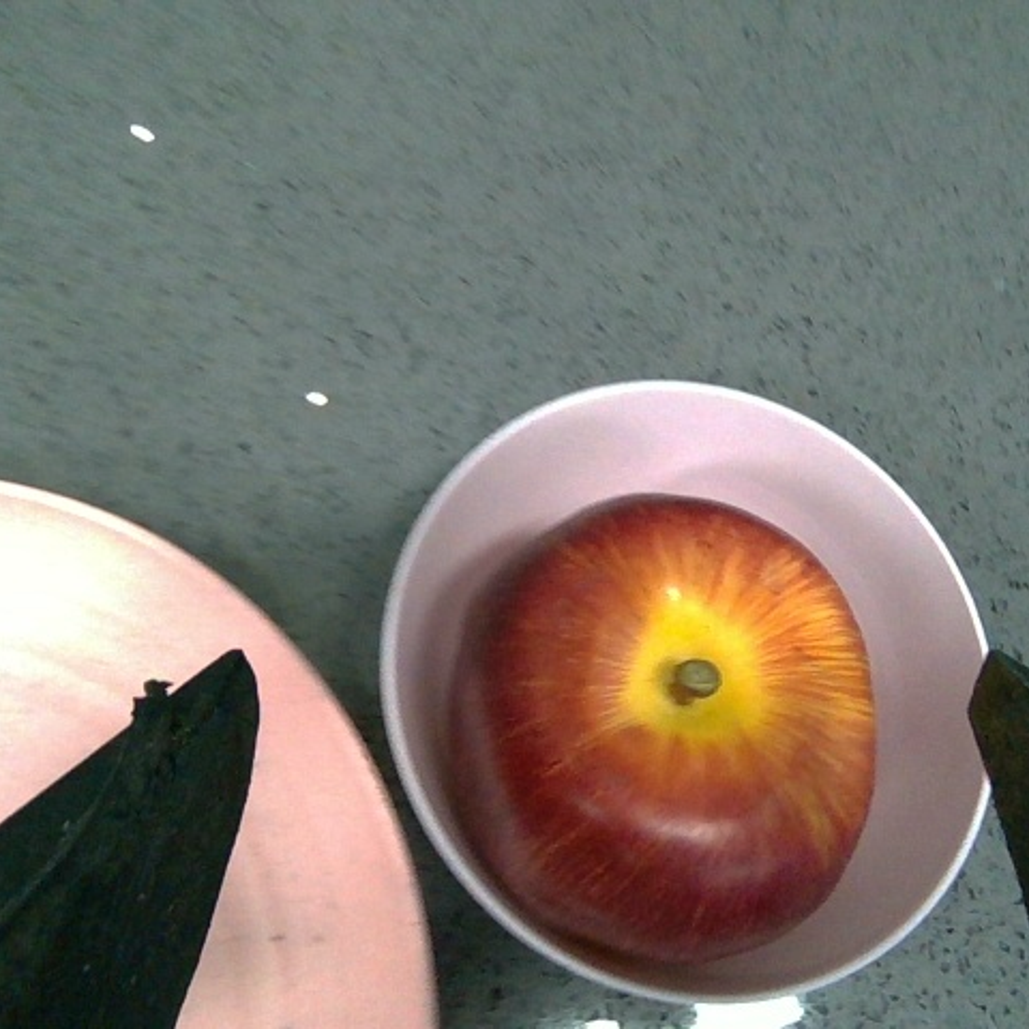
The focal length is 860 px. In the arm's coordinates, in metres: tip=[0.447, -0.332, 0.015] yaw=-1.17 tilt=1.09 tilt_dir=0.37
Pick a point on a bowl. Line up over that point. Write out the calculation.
Bowl: at (624, 438)
Where the gripper would land: (573, 768)
Offset right in the image ≈ 0.016 m
Offset up in the image ≈ 0.082 m
Image right, in the arm's axes = (cos(yaw), sin(yaw)) = (cos(-1.17), sin(-1.17)) = (0.390, -0.921)
Image up, in the arm's axes = (-sin(yaw), cos(yaw)) = (0.921, 0.390)
Move = offset right × image right + offset up × image up = 0.016 × (0.390, -0.921) + 0.082 × (0.921, 0.390) = (0.082, 0.017) m
New position = tip + move = (0.447, -0.332) + (0.082, 0.017) = (0.529, -0.315) m
Distance to move = √(0.082² + 0.017²) = 0.084 m
Already lined up (within 0.02 m)? 0.084 ≥ 0.02, so no
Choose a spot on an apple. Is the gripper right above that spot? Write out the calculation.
Apple: at (663, 717)
Where the gripper would land: (573, 768)
Offset right in the image ≈ 0.014 m
Offset up in the image ≈ 0.008 m
Image right, in the arm's axes = (cos(yaw), sin(yaw)) = (cos(-1.17), sin(-1.17)) = (0.390, -0.921)
Image up, in the arm's axes = (-sin(yaw), cos(yaw)) = (0.921, 0.390)
Move = offset right × image right + offset up × image up = 0.014 × (0.390, -0.921) + 0.008 × (0.921, 0.390) = (0.013, -0.010) m
New position = tip + move = (0.447, -0.332) + (0.013, -0.010) = (0.460, -0.342) m
Distance to move = √(0.013² + (-0.010)²) = 0.016 m
Lined up (within 0.02 m)? 0.016 < 0.02, so yes
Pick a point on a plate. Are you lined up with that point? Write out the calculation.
Plate: at (9, 612)
Where the gripper would land: (573, 768)
Offset right in the image ≈ -0.113 m
Offset up in the image ≈ 0.040 m
Image right, in the arm's axes = (cos(yaw), sin(yaw)) = (cos(-1.17), sin(-1.17)) = (0.390, -0.921)
Image up, in the arm's axes = (-sin(yaw), cos(yaw)) = (0.921, 0.390)
Move = offset right × image right + offset up × image up = -0.113 × (0.390, -0.921) + 0.040 × (0.921, 0.390) = (-0.007, 0.120) m
New position = tip + move = (0.447, -0.332) + (-0.007, 0.120) = (0.440, -0.212) m
Distance to move = √((-0.007)² + 0.120²) = 0.120 m
Lined up (within 0.02 m)? 0.120 ≥ 0.02, so no
